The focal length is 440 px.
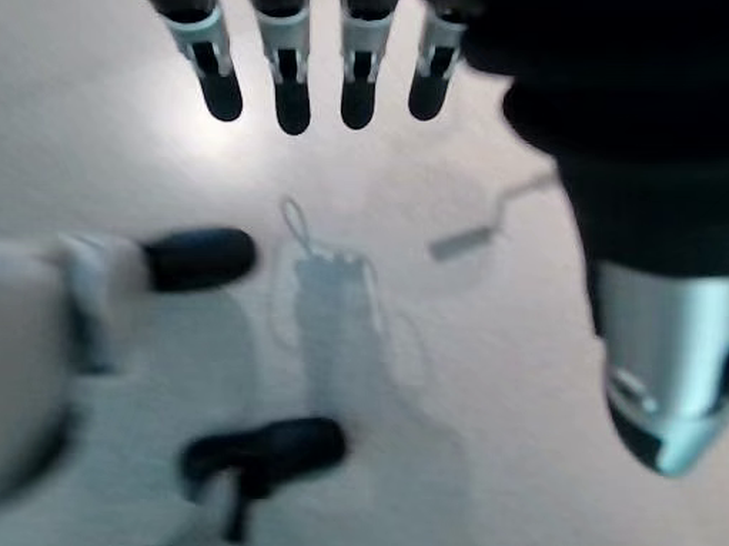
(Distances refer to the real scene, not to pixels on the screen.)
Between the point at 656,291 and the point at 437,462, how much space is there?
0.494 metres

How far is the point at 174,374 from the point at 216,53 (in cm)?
44.8

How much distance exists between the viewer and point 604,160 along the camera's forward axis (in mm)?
109

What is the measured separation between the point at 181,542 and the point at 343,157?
16.62 inches

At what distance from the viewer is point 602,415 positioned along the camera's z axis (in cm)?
62.5

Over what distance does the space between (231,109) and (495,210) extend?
473 millimetres

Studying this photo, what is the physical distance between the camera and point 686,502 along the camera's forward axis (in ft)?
2.161

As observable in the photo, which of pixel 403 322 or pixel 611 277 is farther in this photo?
pixel 403 322

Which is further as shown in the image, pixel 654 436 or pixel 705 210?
pixel 654 436

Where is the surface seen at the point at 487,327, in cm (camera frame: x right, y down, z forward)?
(15.6, 7.0, 58.3)

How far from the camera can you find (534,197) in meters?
0.588

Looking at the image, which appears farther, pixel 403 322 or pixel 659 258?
pixel 403 322

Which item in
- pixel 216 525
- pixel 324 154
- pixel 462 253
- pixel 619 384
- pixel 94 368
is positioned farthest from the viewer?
pixel 462 253

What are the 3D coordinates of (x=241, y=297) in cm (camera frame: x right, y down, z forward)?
(-14.5, 2.8, 51.2)

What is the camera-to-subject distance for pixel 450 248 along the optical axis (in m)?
0.568

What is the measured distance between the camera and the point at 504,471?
1.956 feet

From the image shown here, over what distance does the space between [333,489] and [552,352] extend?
0.334 metres

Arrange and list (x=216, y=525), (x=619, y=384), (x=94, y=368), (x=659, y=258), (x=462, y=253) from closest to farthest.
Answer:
(x=659, y=258) < (x=619, y=384) < (x=94, y=368) < (x=216, y=525) < (x=462, y=253)

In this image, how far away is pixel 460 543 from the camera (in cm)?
58.4

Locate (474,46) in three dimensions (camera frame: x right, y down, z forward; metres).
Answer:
(0.020, -0.042, 0.084)

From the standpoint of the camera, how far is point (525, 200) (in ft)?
1.920

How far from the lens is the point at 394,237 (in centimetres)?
55.2
